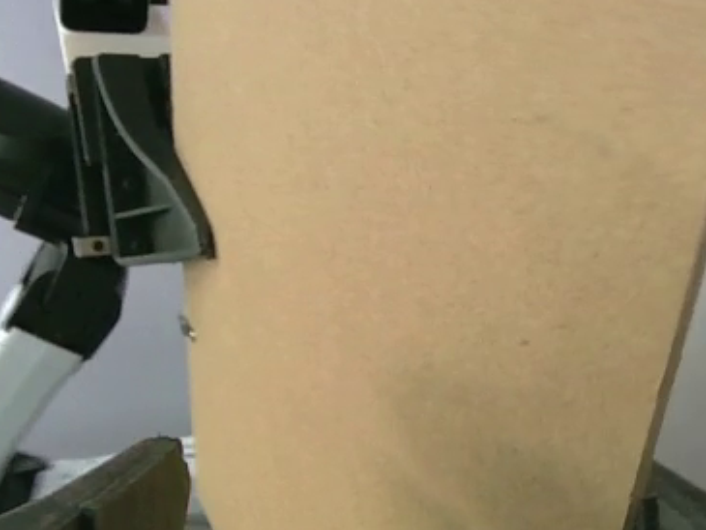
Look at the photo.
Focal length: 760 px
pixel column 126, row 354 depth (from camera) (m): 0.879
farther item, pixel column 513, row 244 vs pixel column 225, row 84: pixel column 225, row 84
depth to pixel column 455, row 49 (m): 0.150
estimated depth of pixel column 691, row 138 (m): 0.097
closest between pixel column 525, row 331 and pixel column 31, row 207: pixel column 525, row 331
